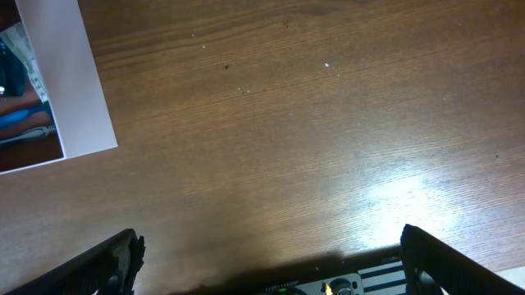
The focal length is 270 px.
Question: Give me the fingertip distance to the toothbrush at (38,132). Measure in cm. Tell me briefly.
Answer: Straight-line range from the fingertips to the toothbrush at (38,132): 38 cm.

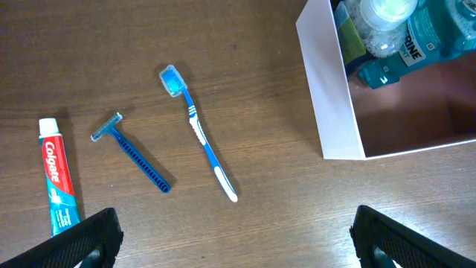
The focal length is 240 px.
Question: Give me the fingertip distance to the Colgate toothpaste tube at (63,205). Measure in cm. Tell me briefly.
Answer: Straight-line range from the fingertips to the Colgate toothpaste tube at (63,205): 28 cm.

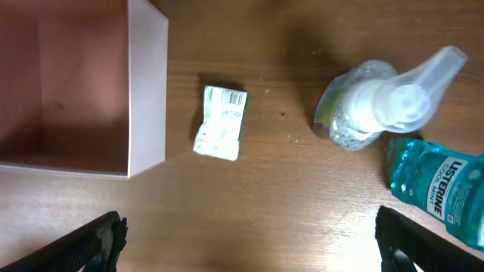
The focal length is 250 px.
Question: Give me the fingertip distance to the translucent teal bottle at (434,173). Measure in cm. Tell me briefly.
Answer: Straight-line range from the fingertips to the translucent teal bottle at (434,173): 24 cm.

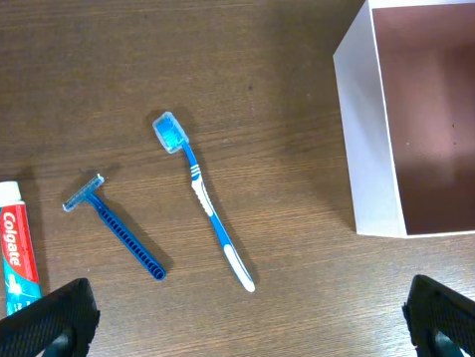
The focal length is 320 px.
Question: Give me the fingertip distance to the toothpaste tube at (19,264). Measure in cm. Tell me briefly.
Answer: Straight-line range from the fingertips to the toothpaste tube at (19,264): 29 cm.

